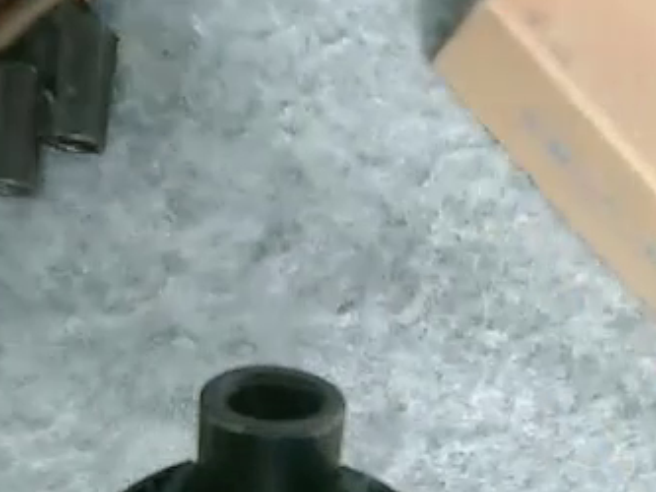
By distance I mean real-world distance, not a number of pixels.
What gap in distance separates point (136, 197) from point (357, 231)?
0.067m

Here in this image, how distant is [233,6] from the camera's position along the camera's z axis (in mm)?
282

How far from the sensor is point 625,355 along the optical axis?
28.3cm

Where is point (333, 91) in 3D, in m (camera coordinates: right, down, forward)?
(0.002, -0.048, 0.283)

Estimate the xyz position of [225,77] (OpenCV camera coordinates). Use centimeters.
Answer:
(-3.1, -5.1, 27.7)

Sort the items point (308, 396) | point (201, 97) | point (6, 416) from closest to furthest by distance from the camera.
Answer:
point (308, 396) → point (6, 416) → point (201, 97)

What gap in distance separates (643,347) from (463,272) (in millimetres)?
64

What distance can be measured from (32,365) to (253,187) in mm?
83

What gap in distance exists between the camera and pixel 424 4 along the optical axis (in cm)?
29.5

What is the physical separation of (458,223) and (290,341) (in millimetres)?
66

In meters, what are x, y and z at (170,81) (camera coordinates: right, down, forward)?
(-0.048, -0.050, 0.274)

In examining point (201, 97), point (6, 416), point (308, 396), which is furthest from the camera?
point (201, 97)

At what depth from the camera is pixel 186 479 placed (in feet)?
0.386

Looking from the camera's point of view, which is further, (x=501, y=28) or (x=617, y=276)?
(x=617, y=276)

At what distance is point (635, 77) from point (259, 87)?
0.411ft

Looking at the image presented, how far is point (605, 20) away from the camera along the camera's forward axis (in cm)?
30.5

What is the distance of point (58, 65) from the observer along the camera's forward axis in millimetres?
256

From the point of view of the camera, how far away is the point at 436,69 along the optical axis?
288mm

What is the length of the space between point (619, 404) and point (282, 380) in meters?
0.187

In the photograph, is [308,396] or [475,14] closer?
[308,396]

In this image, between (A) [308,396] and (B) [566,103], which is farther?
(B) [566,103]

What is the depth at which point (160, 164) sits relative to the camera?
10.56 inches

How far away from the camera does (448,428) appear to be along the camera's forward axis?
267 millimetres
